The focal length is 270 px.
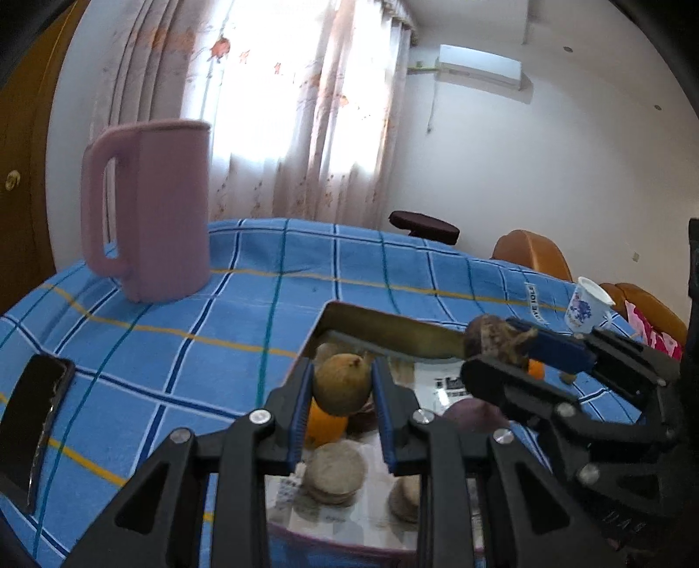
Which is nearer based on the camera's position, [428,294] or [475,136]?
[428,294]

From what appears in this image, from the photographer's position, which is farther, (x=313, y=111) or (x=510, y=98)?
(x=510, y=98)

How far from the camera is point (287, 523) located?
0.108 meters

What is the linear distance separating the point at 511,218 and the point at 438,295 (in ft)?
7.608

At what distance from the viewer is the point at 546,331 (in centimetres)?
10.6

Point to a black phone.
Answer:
[30,419]

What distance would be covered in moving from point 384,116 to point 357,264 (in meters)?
2.121

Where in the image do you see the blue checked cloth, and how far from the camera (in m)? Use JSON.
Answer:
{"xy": [184, 349], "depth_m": 0.211}

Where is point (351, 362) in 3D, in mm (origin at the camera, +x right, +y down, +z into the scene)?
(4, 27, 112)

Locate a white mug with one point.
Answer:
(587, 305)

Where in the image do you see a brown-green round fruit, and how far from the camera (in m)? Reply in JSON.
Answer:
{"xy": [340, 385], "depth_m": 0.107}

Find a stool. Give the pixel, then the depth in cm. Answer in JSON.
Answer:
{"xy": [424, 220], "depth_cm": 210.5}

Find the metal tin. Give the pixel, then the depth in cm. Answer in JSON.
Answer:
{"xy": [384, 326], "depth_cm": 25.2}

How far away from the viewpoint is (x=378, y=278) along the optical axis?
39.7 centimetres

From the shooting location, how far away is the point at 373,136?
1890 mm

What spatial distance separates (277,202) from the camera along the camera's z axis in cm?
132.1

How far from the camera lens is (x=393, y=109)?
6.298ft

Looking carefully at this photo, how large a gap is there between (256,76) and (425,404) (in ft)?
4.155

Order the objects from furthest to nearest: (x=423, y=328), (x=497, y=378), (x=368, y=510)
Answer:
(x=423, y=328) > (x=368, y=510) > (x=497, y=378)

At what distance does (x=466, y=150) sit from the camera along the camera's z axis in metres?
2.020

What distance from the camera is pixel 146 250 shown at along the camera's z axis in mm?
237

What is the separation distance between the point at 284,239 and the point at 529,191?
251.0cm

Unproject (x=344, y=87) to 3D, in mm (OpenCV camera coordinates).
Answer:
(20, -1345, 1306)
